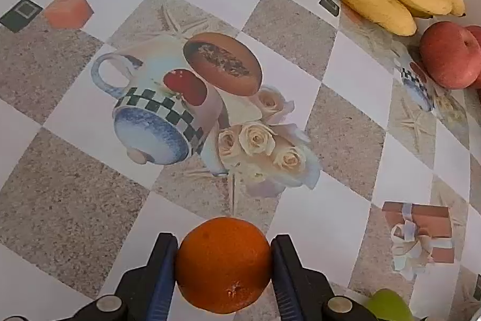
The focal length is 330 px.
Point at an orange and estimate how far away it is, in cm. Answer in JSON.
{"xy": [224, 258], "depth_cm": 11.2}
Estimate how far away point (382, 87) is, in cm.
24.6
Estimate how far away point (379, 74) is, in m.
0.25
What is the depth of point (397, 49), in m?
0.28
